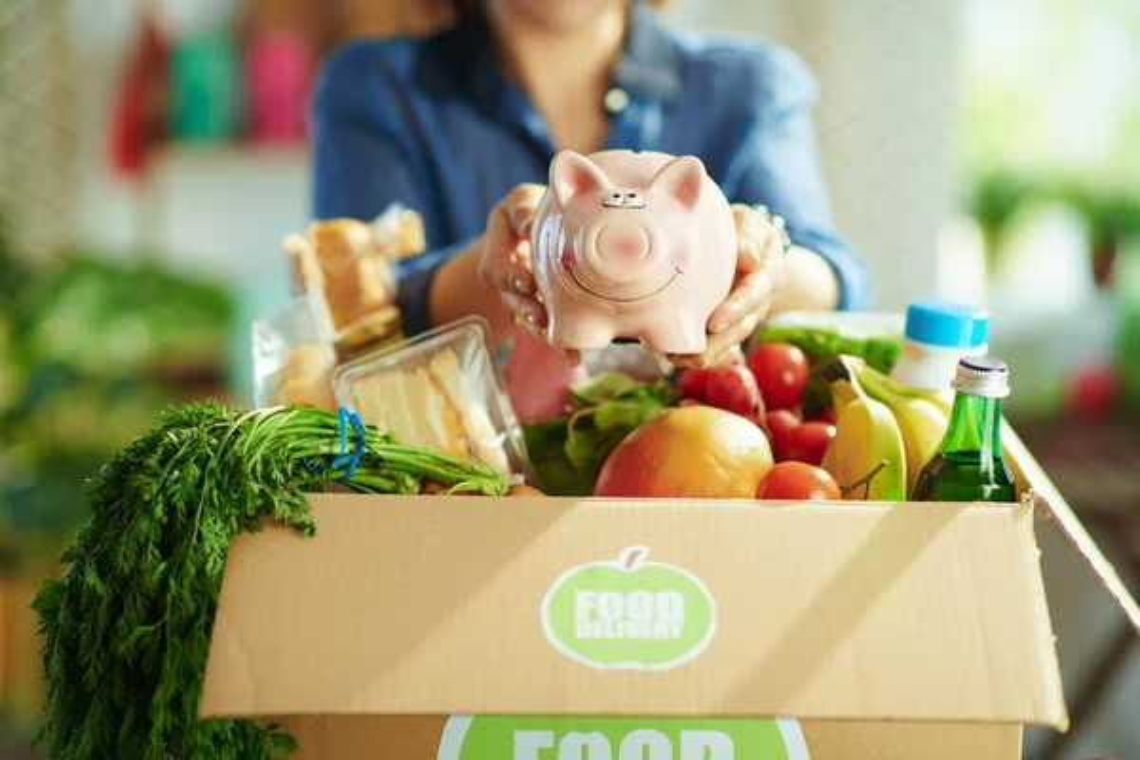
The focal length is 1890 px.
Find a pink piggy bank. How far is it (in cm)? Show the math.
Location: (631, 251)
Endpoints: (557, 154), (703, 350)
Size in pixels = √((703 − 557)² + (350 − 154)²) = 244 px
Real size ≈ 12.6 cm
Depth = focal length × real size / size in pixels = 1890 × 12.6 / 244 = 97.6 cm
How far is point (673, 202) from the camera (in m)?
0.977
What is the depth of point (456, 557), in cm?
94.6
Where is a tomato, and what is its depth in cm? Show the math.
Location: (798, 483)
Endpoints: (760, 481), (838, 487)
Size in pixels = √((838 − 760)² + (487 − 481)²) = 78 px
Real size ≈ 4.1 cm
Depth = focal length × real size / size in pixels = 1890 × 4.1 / 78 = 99.3 cm
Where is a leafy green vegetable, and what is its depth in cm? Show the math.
Location: (593, 430)
Endpoints: (538, 475), (664, 379)
Size in pixels = √((664 − 538)² + (475 − 379)²) = 158 px
Real size ≈ 9.7 cm
Depth = focal length × real size / size in pixels = 1890 × 9.7 / 158 = 116.0 cm
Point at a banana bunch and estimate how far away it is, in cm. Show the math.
Location: (880, 430)
Endpoints: (861, 360), (897, 500)
Size in pixels = √((897 − 861)² + (500 − 360)²) = 145 px
Real size ≈ 8.2 cm
Depth = focal length × real size / size in pixels = 1890 × 8.2 / 145 = 106.9 cm
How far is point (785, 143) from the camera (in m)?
1.449
